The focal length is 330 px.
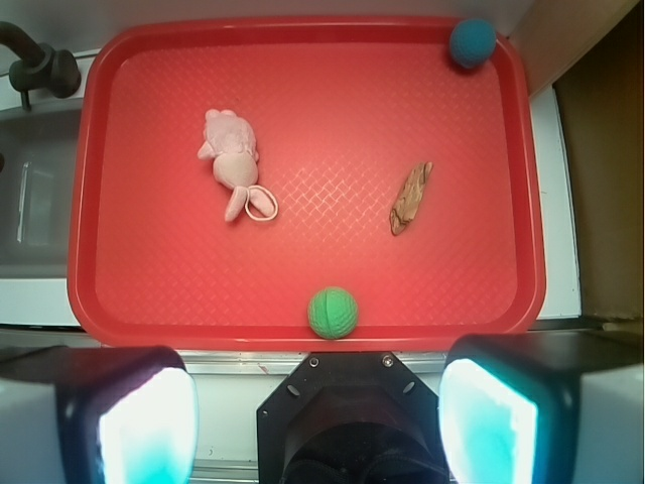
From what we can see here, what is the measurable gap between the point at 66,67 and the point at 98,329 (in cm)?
25.5

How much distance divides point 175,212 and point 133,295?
84mm

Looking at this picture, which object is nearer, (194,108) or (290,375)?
(290,375)

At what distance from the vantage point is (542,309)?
0.28 m

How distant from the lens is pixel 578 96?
0.903ft

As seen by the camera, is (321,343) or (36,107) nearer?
(321,343)

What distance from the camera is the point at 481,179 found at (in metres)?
0.29

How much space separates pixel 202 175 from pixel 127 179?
0.07 m

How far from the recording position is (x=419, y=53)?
0.31 m

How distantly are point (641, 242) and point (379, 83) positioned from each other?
249 millimetres

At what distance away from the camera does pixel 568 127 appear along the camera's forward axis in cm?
29.2

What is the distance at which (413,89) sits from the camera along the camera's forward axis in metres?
0.30

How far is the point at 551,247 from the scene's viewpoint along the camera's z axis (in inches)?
11.34

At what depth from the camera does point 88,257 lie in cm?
29.0

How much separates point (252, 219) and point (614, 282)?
308 millimetres

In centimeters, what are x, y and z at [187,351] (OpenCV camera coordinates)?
(-10.2, 9.0, 28.2)

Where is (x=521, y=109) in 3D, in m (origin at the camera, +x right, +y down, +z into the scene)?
(0.196, -0.125, 0.288)

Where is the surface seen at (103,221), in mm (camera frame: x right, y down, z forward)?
(-188, -24, 300)

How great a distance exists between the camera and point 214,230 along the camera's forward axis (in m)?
0.29

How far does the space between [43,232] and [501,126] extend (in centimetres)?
44.6
